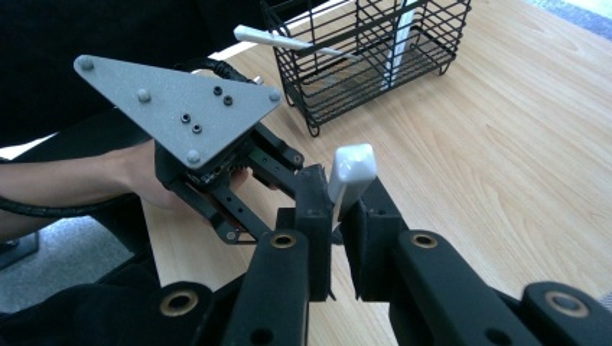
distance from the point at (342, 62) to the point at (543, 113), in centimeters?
roughly 24.9 cm
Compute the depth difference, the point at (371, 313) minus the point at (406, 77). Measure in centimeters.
roughly -13.8 cm
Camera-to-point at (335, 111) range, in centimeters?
roughly 39.8 cm
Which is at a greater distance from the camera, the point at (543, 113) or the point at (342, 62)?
the point at (342, 62)
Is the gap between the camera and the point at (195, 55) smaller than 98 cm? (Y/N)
N
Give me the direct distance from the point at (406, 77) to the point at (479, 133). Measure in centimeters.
roughly 11.8 cm
